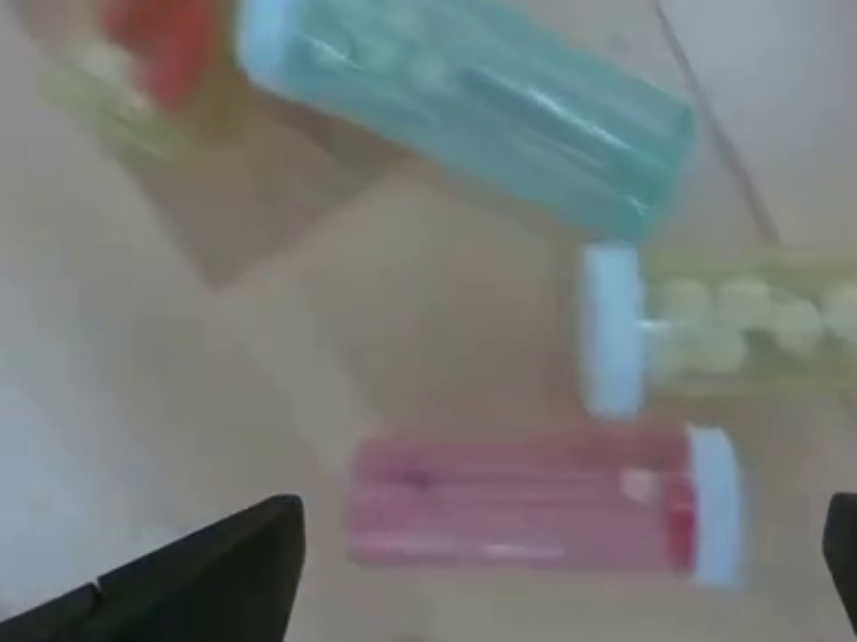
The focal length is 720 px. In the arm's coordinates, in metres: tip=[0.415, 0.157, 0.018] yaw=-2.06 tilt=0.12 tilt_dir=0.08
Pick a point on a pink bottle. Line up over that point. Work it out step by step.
Pink bottle: pixel (607, 496)
Spot straight below the gripper: (563, 462)
Offset right in the image: about 0.008 m
Offset up in the image: about -0.007 m
Image right, in the arm's axes = (cos(yaw), sin(yaw)) = (cos(-2.06), sin(-2.06)) = (-0.470, -0.883)
Image up, in the arm's axes = (-sin(yaw), cos(yaw)) = (0.883, -0.470)
Move = offset right * image right + offset up * image up = 0.008 * (-0.470, -0.883) + (-0.007) * (0.883, -0.470) = (-0.010, -0.004) m
New position = tip + move = (0.415, 0.157) + (-0.010, -0.004) = (0.405, 0.153) m
Length of the move = sqrt((-0.010)^2 + (-0.004)^2) = 0.011 m
Lined up before moving (within 0.02 m)? 0.011 < 0.02, so yes
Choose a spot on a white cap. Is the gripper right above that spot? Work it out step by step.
White cap: pixel (612, 280)
Spot straight below the gripper: (563, 462)
Offset right in the image: about 0.006 m
Offset up in the image: about 0.036 m
Image right, in the arm's axes = (cos(yaw), sin(yaw)) = (cos(-2.06), sin(-2.06)) = (-0.470, -0.883)
Image up, in the arm's axes = (-sin(yaw), cos(yaw)) = (0.883, -0.470)
Move = offset right * image right + offset up * image up = 0.006 * (-0.470, -0.883) + 0.036 * (0.883, -0.470) = (0.029, -0.022) m
New position = tip + move = (0.415, 0.157) + (0.029, -0.022) = (0.444, 0.135) m
Length of the move = sqrt(0.029^2 + (-0.022)^2) = 0.036 m
Lined up (within 0.02 m)? 0.036 >= 0.02, so no
